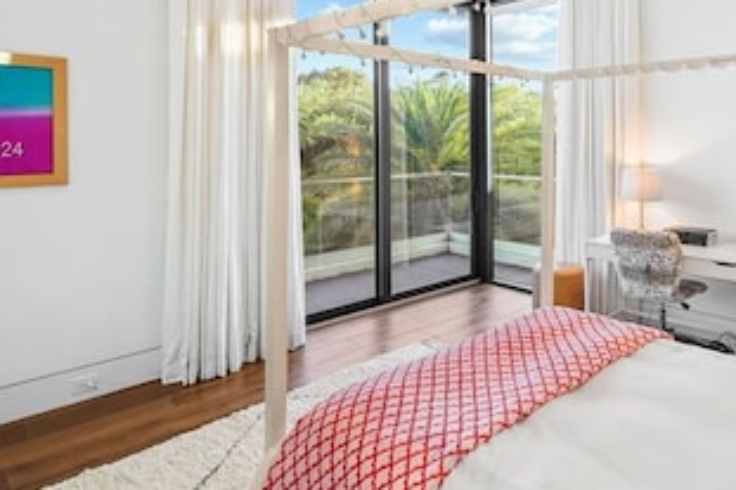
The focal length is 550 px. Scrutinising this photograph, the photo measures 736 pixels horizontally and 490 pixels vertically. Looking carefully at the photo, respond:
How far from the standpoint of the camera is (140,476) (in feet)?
8.67

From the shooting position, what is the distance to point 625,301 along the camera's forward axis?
377 cm

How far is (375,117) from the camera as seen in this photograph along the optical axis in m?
4.28

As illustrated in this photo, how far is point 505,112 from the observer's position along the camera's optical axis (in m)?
4.81

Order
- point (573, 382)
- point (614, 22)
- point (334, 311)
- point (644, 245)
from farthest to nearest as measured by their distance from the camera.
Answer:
1. point (334, 311)
2. point (614, 22)
3. point (644, 245)
4. point (573, 382)

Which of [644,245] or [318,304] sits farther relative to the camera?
[318,304]

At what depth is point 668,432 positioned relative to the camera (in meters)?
1.42

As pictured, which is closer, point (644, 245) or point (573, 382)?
point (573, 382)

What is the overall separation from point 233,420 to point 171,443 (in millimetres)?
277

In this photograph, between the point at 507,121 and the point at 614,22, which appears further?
the point at 507,121

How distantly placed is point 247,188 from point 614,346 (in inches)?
94.8

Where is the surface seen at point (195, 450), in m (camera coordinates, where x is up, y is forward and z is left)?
(-0.85, 2.79, 0.69)

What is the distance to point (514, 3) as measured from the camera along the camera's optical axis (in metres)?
4.50

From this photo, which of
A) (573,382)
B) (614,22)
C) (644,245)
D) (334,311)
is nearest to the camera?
(573,382)

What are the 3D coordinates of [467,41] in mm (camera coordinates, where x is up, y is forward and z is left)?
(1877, 4779, -934)

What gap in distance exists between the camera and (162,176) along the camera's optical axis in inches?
136

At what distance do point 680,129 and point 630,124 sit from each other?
34cm

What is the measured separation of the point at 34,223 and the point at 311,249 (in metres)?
1.66

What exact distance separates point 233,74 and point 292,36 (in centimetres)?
145

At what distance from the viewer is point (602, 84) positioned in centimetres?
365

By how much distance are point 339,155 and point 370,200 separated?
445mm

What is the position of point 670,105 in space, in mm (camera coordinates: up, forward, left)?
(972, 3463, -2146)

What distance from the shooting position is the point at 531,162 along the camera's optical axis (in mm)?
4707
